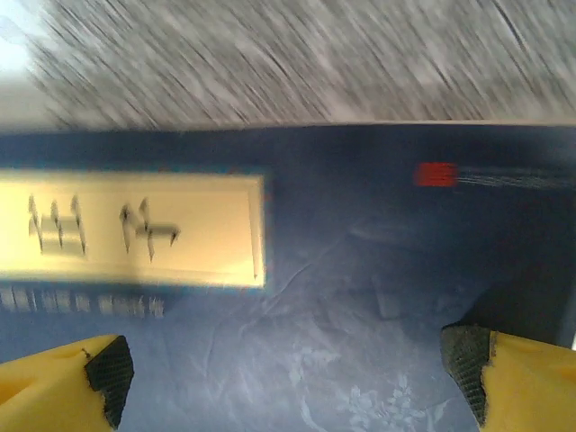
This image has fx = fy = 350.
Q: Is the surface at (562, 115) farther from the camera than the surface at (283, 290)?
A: no
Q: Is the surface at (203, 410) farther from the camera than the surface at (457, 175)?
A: yes
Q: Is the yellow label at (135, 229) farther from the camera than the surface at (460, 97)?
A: yes
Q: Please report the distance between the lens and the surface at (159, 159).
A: 99 mm
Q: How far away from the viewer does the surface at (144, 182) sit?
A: 102 mm
